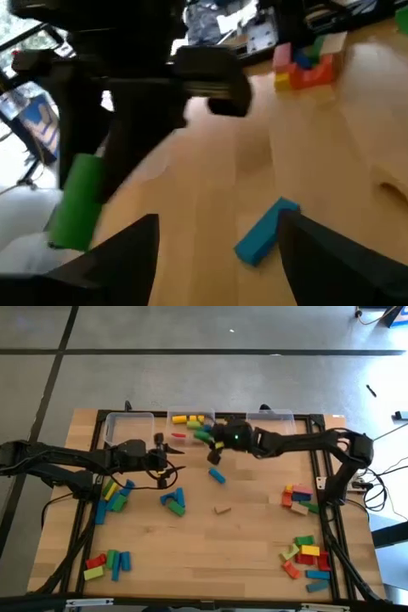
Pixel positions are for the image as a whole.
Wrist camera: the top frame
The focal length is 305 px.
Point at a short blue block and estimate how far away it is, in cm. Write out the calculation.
Position in the image: (263, 232)
Opposite edges: (242, 261), (294, 202)
Span in pixels = √((294 − 242)² + (261 − 202)²) = 79 px
True span ≈ 7.9 cm
Depth = focal length × true span ÷ span in pixels = 305 × 7.9 ÷ 79 = 30.5 cm
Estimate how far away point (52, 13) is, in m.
0.165
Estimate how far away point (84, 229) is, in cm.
19.6
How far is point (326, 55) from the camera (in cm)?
45.1
